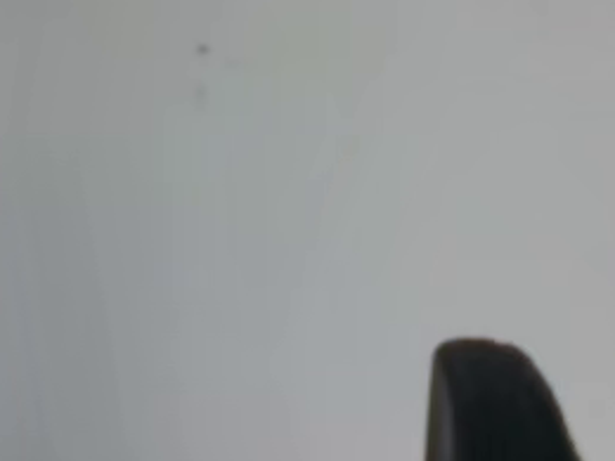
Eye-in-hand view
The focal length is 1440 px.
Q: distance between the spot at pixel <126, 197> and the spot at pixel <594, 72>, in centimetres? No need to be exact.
21 centimetres
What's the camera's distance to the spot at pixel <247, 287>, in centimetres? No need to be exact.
60 centimetres
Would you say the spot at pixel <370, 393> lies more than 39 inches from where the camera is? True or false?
False
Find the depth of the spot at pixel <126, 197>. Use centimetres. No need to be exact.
62 centimetres
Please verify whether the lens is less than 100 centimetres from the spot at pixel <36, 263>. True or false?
True
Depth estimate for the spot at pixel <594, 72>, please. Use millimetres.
640 millimetres
